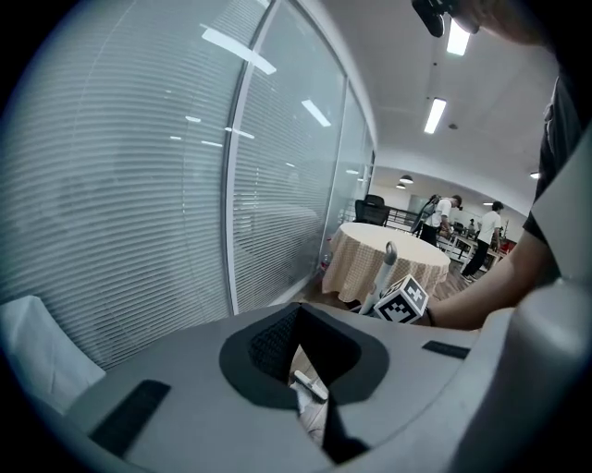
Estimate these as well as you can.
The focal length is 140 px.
Along the camera's viewing axis, pixel column 225, row 289 is 67.4 centimetres out.
Looking at pixel column 399, row 210 and pixel column 244, row 283, the camera sits closer to pixel column 244, row 283.
Pixel column 194, row 298 has a depth from the camera of 53.4 centimetres.
